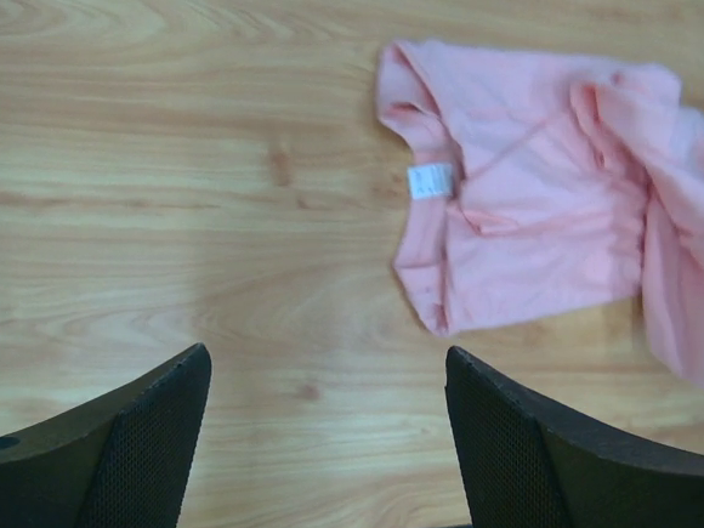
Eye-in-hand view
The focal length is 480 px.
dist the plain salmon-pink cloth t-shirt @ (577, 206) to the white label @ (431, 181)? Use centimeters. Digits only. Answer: 13.7
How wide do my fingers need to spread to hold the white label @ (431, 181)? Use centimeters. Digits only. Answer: 3.5
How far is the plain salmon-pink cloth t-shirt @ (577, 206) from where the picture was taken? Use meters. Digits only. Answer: 0.402
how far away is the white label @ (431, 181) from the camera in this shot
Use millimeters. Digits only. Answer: 370
